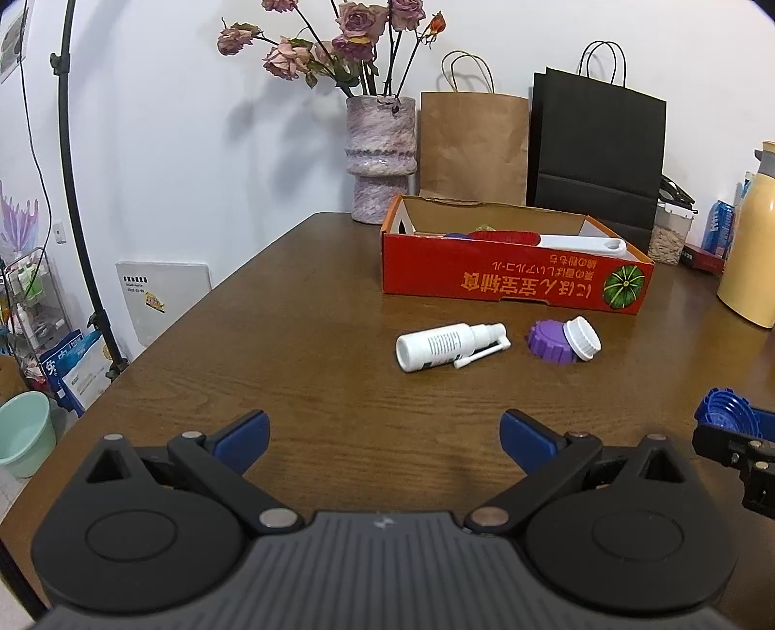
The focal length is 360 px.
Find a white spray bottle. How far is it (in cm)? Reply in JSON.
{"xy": [448, 347], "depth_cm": 27.6}
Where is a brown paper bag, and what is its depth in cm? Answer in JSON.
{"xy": [472, 146], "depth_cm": 58.8}
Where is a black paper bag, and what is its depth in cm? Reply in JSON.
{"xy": [598, 146], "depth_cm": 49.7}
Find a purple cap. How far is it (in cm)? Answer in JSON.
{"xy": [550, 344], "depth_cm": 29.0}
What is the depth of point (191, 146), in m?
0.73
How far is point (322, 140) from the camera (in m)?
0.69
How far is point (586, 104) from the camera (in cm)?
47.0
